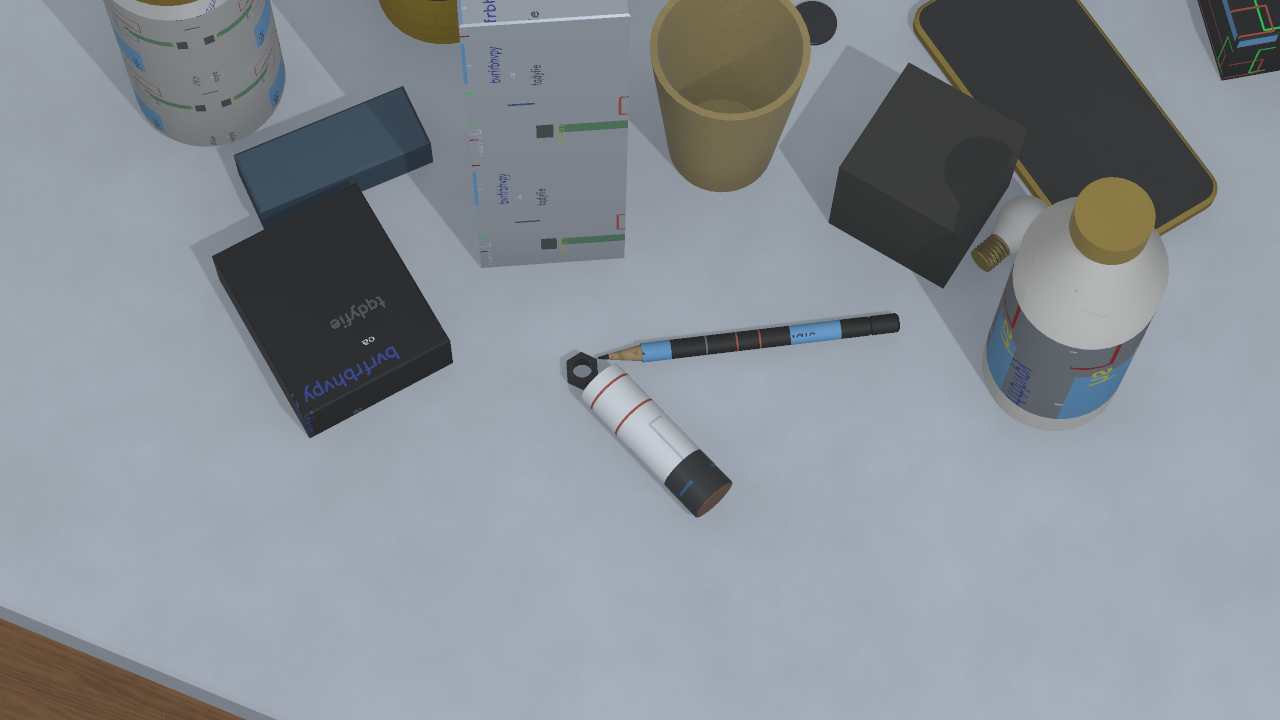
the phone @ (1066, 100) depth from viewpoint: 1.23 meters
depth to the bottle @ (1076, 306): 1.08 meters
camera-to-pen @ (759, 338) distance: 1.19 meters
